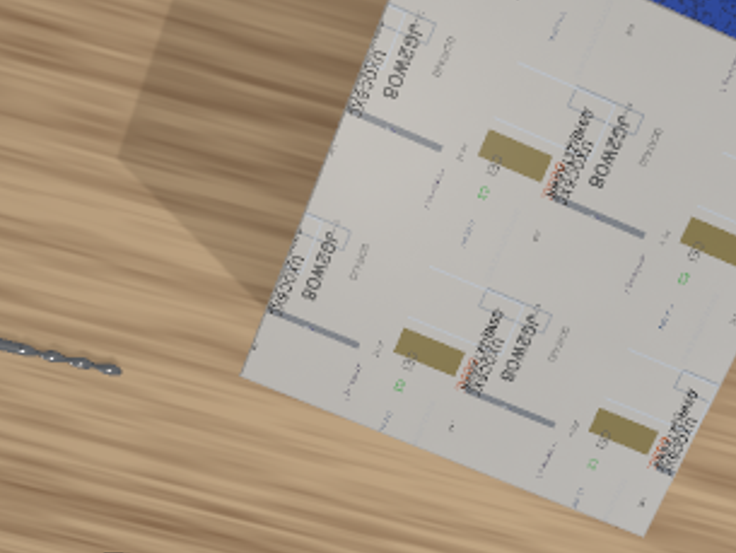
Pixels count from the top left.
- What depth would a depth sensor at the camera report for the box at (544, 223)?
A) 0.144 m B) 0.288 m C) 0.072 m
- B
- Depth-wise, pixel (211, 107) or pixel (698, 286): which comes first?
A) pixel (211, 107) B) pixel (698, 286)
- B
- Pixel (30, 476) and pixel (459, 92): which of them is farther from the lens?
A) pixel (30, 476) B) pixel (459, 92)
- A
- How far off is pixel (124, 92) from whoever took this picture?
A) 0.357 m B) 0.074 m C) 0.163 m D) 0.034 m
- A
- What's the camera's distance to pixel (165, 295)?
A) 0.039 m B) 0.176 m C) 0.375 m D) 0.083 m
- C
